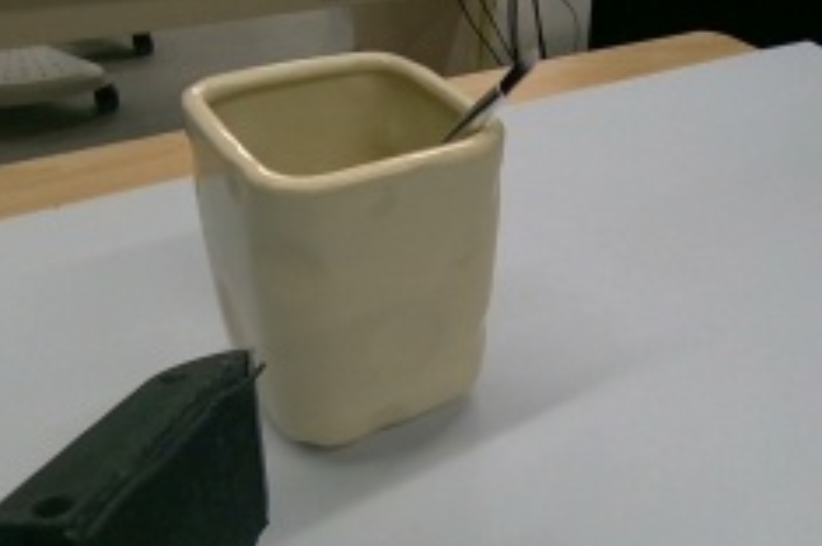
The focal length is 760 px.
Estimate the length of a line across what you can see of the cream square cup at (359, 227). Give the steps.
True size ~ 12.6 cm
Edges: (332, 58), (392, 421)
Apparent size = sqrt((392 - 332)**2 + (421 - 58)**2) = 368 px
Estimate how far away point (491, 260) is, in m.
0.253
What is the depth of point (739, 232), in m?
0.404
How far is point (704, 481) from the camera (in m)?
0.272
